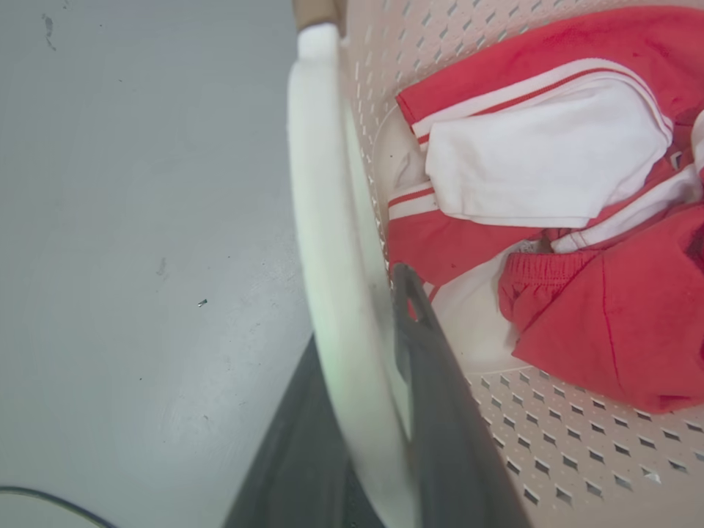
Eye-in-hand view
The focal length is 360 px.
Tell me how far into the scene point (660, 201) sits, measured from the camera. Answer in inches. about 7.8 in
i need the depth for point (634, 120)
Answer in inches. about 7.4 in
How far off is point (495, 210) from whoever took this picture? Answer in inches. about 8.2 in
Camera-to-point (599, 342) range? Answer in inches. about 7.8 in
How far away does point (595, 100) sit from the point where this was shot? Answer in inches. about 7.4 in
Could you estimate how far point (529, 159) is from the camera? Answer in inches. about 7.8 in
